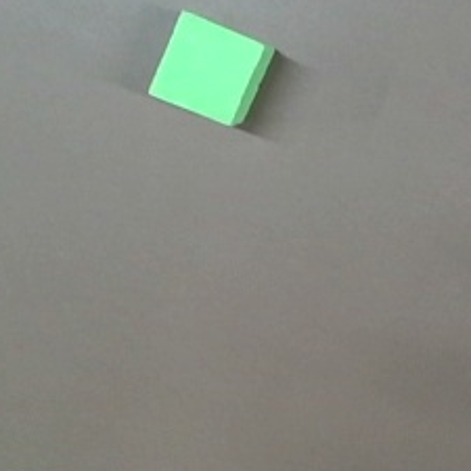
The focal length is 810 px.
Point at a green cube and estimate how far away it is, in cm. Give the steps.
Position in the image: (212, 68)
Endpoints: (166, 52), (257, 90)
Size in the image = sqrt((257 - 166)**2 + (90 - 52)**2) = 99 px
True size ~ 6.4 cm
Distance from the camera = focal length * true size / size in the image = 810 * 6.4 / 99 = 52.4 cm
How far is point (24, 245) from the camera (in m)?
0.619
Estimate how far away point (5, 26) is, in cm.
59.3
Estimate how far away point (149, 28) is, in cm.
59.0
